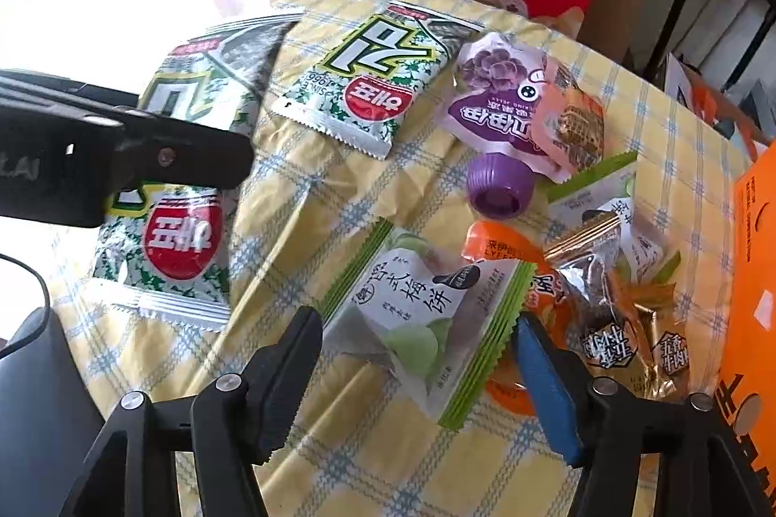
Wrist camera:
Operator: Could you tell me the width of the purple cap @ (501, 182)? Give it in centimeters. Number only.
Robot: 3.0
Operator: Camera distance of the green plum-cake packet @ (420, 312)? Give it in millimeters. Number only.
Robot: 113
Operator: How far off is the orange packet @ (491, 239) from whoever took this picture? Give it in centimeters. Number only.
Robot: 15.4
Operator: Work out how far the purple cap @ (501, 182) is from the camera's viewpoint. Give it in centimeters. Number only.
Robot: 14.9
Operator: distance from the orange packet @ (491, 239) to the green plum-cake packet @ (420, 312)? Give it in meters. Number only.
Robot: 0.056
